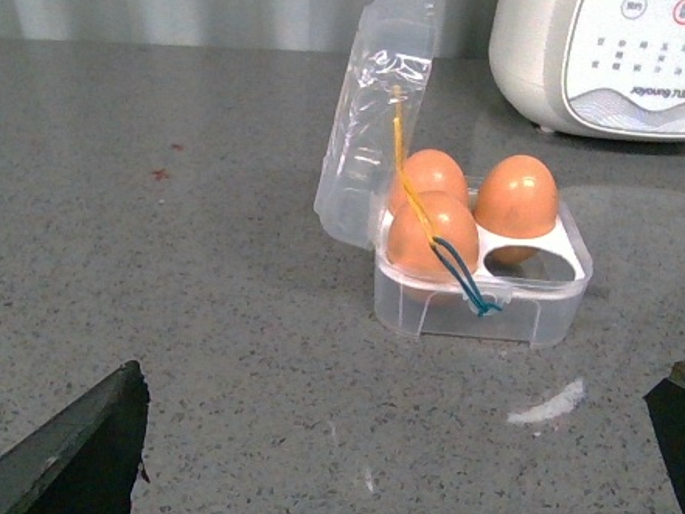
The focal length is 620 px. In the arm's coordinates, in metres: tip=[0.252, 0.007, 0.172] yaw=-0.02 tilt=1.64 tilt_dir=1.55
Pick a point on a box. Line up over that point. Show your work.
Box: at (471, 308)
Where the gripper would land: below the image
Error right in the image ≈ 0.049 m
Error up in the image ≈ 0.148 m
Image right, in the arm's axes = (cos(yaw), sin(yaw)) = (cos(-0.02), sin(-0.02)) = (1.000, -0.020)
Image up, in the arm's axes = (-sin(yaw), cos(yaw)) = (0.020, 1.000)
Move = error right × image right + error up × image up = 0.049 × (1.000, -0.020) + 0.148 × (0.020, 1.000) = (0.052, 0.147) m
Goal = tip + move = (0.252, 0.007) + (0.052, 0.147) = (0.304, 0.154) m
Distance to move = √(0.052² + 0.147²) = 0.156 m
Lined up already (within 0.02 m)? 0.156 ≥ 0.02, so no
